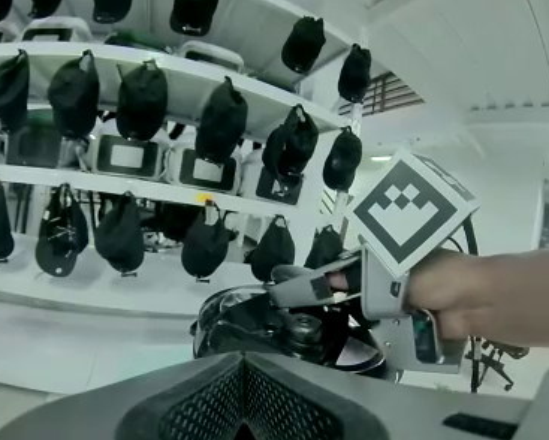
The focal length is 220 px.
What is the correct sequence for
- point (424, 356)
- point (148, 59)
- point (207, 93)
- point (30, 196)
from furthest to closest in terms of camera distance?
1. point (30, 196)
2. point (207, 93)
3. point (148, 59)
4. point (424, 356)

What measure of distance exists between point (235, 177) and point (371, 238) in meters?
0.86

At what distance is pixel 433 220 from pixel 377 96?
475.3 cm

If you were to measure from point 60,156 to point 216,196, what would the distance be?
604mm

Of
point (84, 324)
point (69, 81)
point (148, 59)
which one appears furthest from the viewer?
point (84, 324)

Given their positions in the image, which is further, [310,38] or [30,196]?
[30,196]

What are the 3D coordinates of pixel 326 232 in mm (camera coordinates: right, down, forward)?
(216, 51, 936)

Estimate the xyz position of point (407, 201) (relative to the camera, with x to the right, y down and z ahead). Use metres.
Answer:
(0.089, -0.013, 0.144)

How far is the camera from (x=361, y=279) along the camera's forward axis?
0.577 ft

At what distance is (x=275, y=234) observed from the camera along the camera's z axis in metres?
0.80

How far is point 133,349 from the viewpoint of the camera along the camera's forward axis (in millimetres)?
910

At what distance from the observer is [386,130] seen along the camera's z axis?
407.1cm

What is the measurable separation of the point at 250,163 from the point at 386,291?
3.031 feet

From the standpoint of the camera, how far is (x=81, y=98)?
1.445ft

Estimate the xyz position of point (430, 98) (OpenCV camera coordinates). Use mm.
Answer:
(1843, -1437, 2319)

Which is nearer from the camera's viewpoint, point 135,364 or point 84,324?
point 135,364

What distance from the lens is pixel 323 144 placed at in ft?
3.75

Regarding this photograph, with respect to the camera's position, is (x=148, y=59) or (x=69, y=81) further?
(x=148, y=59)

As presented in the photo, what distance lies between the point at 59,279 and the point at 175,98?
88.1 cm

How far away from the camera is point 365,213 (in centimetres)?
16.3

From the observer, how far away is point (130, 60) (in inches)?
21.45

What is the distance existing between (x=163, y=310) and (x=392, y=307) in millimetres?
775

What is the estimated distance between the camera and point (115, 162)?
0.73m
